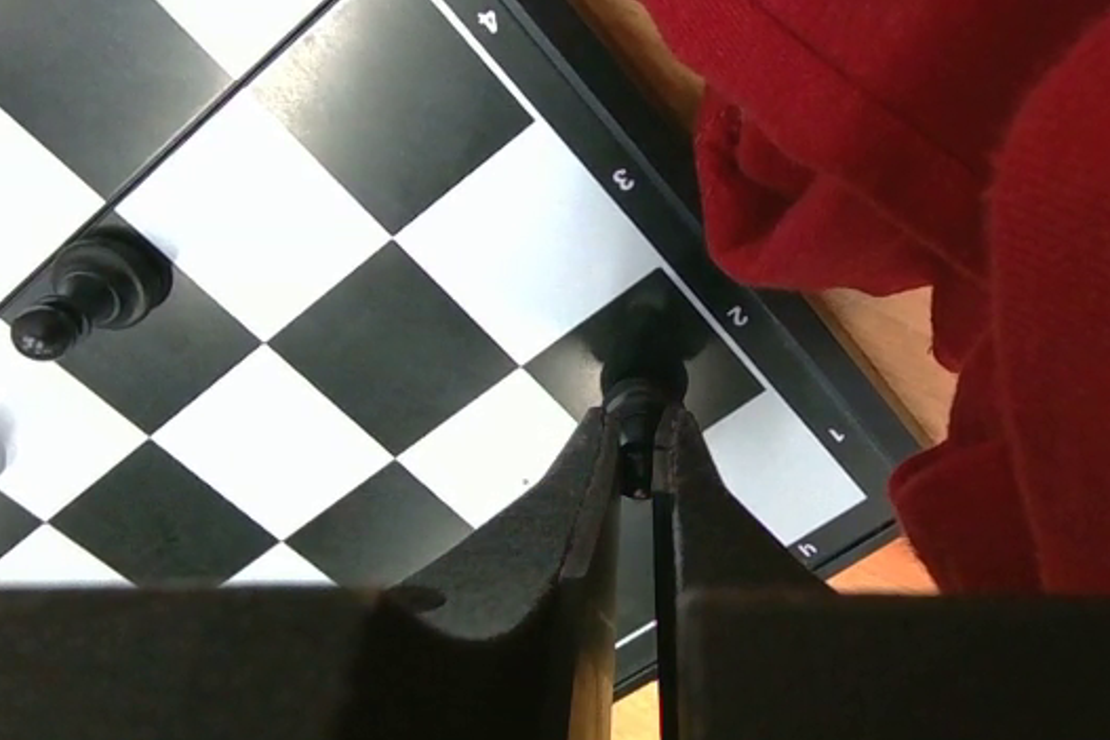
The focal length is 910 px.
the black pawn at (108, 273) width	1.5cm.
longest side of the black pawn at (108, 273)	2.6cm.
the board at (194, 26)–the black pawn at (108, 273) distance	4.3cm.
